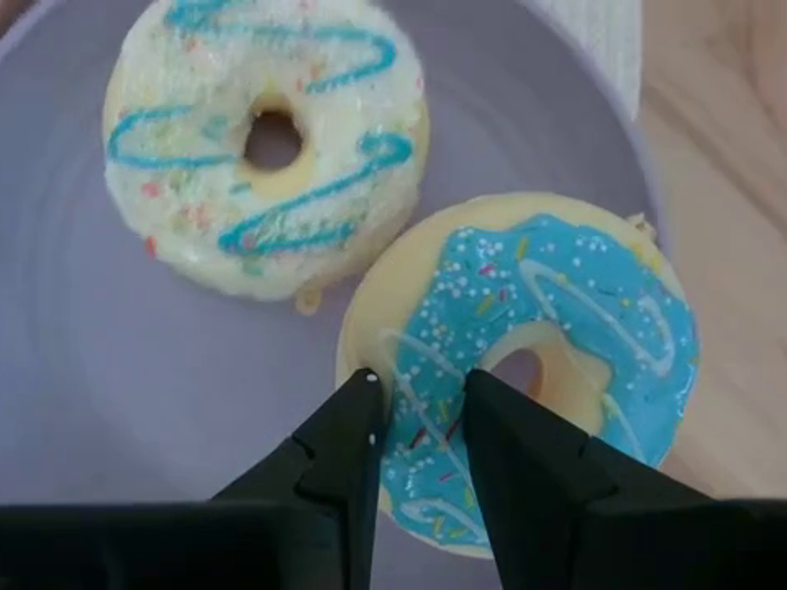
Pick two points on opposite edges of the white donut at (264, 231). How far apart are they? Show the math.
Actual size ≈ 7.7 cm
Opposite edges: (107, 149), (427, 149)
Size in pixels = 427 - 107 = 320 px
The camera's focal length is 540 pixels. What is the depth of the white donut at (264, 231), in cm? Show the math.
Depth = focal length × actual size / size in pixels = 540 × 7.7 / 320 = 13.0 cm
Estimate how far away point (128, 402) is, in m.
0.159
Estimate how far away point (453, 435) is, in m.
0.102
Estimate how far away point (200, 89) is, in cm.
12.7
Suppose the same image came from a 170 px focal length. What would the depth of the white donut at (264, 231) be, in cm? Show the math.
Depth = focal length × actual size / size in pixels = 170 × 7.7 / 320 = 4.1 cm
